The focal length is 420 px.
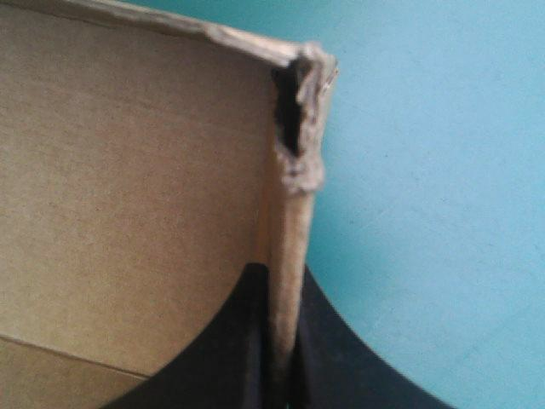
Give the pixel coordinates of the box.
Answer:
[129,169]

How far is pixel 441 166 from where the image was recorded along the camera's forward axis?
0.218 metres

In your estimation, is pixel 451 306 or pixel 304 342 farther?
pixel 451 306

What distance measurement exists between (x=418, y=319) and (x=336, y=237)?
0.191 ft

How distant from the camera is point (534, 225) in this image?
8.38 inches

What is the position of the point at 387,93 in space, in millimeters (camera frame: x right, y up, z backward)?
(61, 48, -221)

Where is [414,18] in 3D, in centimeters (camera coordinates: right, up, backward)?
(7.4, 8.7, -22.0)

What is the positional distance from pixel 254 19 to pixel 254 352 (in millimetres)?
192

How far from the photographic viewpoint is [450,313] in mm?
216

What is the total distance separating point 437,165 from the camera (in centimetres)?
21.8

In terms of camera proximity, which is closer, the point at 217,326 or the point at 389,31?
the point at 217,326

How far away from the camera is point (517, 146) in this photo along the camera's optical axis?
0.703 feet

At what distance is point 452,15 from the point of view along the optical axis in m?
0.219

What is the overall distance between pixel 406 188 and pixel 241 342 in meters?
0.161

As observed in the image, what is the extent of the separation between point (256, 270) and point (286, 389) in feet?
0.099

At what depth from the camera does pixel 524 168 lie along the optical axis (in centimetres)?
21.4

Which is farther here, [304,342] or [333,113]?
[333,113]

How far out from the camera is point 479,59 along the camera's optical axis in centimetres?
21.7
